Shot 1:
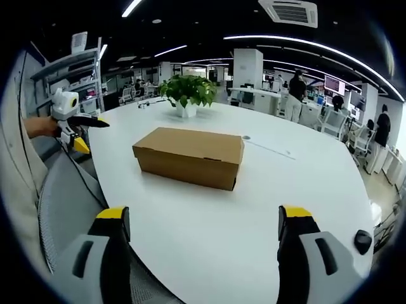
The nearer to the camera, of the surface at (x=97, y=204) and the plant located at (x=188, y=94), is the surface at (x=97, y=204).
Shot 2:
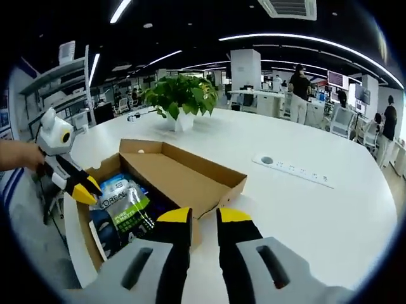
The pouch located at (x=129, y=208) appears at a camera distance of 0.178 m.
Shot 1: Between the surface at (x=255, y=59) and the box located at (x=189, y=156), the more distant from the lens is the surface at (x=255, y=59).
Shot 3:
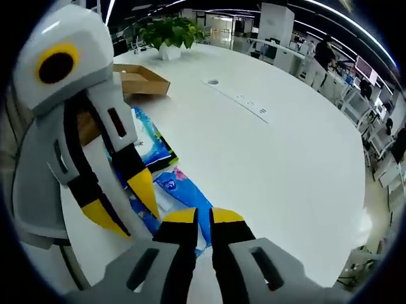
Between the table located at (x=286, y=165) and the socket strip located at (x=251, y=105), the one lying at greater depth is the socket strip.
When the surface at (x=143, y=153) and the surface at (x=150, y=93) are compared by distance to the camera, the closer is the surface at (x=143, y=153).
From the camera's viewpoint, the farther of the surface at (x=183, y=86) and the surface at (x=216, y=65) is the surface at (x=216, y=65).
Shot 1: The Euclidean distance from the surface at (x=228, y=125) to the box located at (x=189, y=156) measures 0.486 m.
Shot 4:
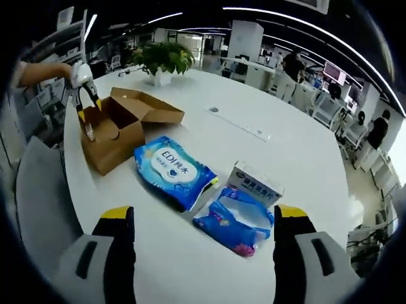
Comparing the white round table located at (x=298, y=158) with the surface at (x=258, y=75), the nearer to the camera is the white round table located at (x=298, y=158).
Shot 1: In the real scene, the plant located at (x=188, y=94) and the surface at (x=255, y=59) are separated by 5.217 m, point to point.
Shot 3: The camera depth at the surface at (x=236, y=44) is 3.762 m.
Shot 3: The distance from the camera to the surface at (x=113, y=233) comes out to 0.158 m.
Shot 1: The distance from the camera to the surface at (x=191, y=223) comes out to 0.253 m.
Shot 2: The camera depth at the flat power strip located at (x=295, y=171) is 0.328 m.
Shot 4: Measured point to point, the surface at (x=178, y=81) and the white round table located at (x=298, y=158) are 0.825 m apart.
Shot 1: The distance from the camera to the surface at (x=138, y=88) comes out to 5.270 m.
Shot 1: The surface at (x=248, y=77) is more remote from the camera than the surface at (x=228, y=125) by 3.953 m.
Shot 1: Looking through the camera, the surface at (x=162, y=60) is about 5.362 m away.
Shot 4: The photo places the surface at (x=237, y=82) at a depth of 0.917 m.
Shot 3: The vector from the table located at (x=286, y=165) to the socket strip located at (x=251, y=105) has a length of 0.201 m.
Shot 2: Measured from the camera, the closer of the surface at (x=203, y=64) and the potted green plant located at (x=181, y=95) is the potted green plant located at (x=181, y=95).
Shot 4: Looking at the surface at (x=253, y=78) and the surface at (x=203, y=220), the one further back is the surface at (x=253, y=78).
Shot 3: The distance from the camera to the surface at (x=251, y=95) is 0.391 m.
